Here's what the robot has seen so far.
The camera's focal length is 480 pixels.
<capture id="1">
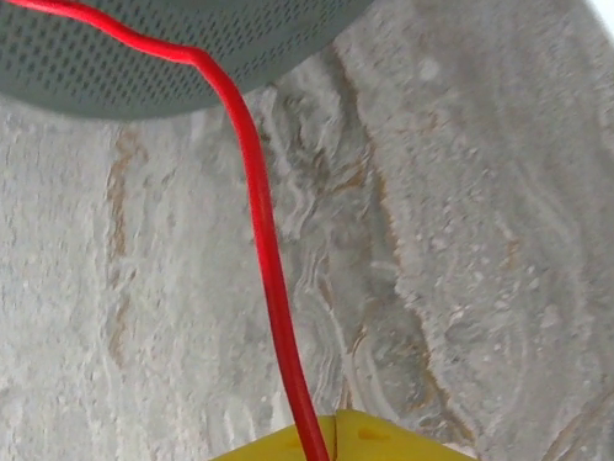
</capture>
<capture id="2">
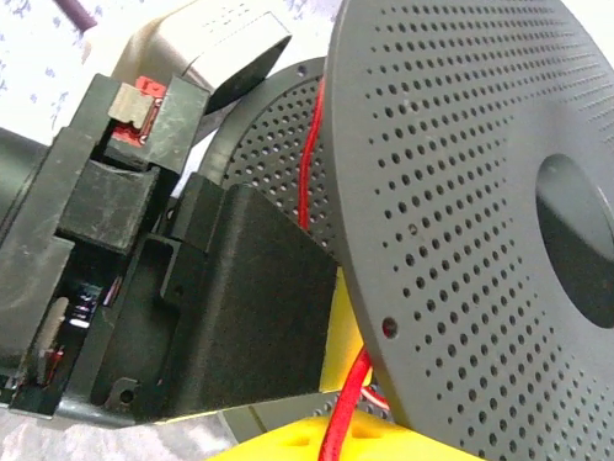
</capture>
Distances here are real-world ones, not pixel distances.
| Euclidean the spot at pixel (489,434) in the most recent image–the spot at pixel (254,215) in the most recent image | 7.3 cm. |
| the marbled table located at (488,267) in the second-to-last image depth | 21.0 cm. |
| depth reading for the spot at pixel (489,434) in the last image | 9.0 cm. |
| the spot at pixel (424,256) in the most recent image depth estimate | 9.4 cm. |
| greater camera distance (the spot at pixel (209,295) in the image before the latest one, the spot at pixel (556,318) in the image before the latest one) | The spot at pixel (209,295) in the image before the latest one. |
